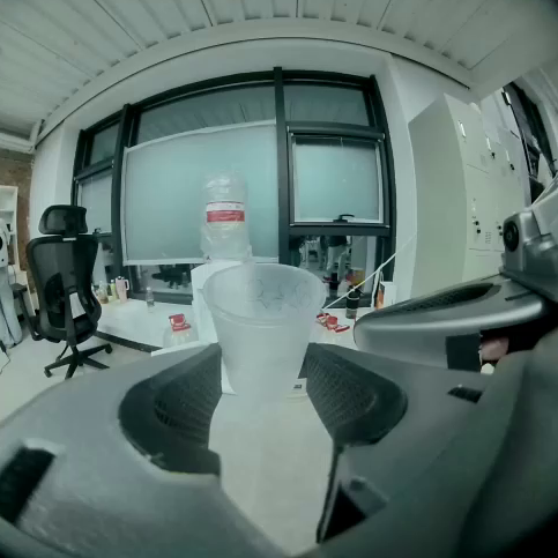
Query: Which one is closer up, the plastic-wrapped bottle @ (x=225, y=240) or the translucent plastic cup?
Result: translucent plastic cup
Query: Next, the distance between the translucent plastic cup @ (x=265, y=309) and the plastic-wrapped bottle @ (x=225, y=240). In millimetres, please.
Result: 776
Query: Judging by the image, how wide do you think the plastic-wrapped bottle @ (x=225, y=240) is in millimetres?
Result: 199
Query: What is the real-world size of the plastic-wrapped bottle @ (x=225, y=240) at its longest in millimetres?
Result: 434
